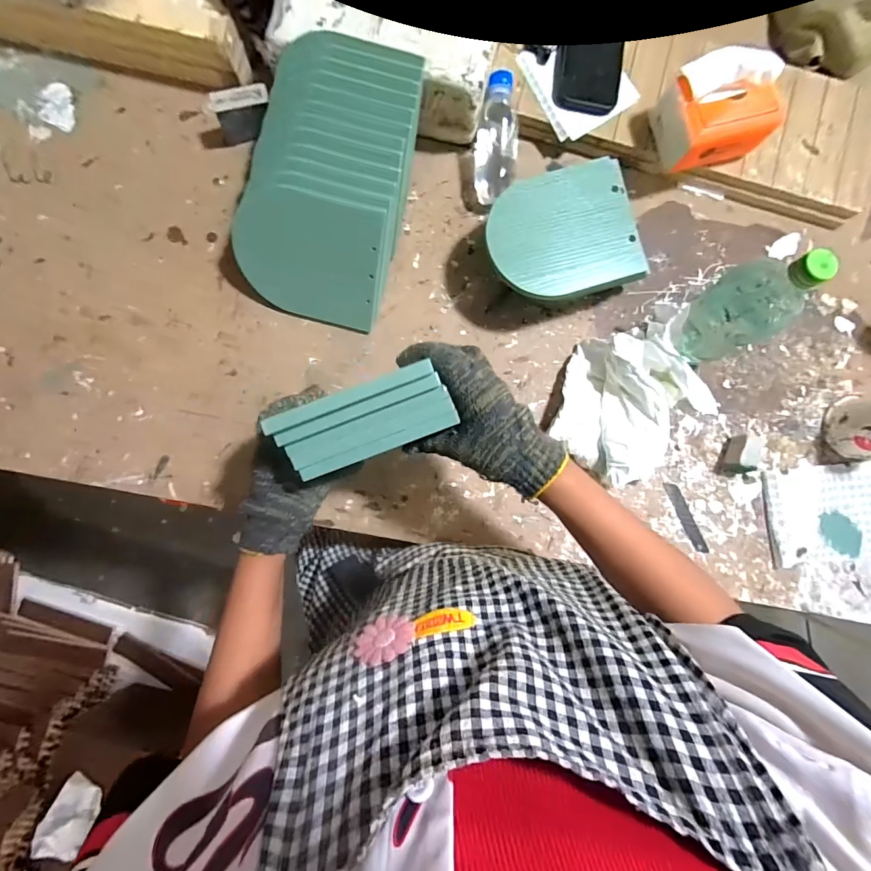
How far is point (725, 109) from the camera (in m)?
0.500
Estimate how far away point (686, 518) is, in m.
0.565
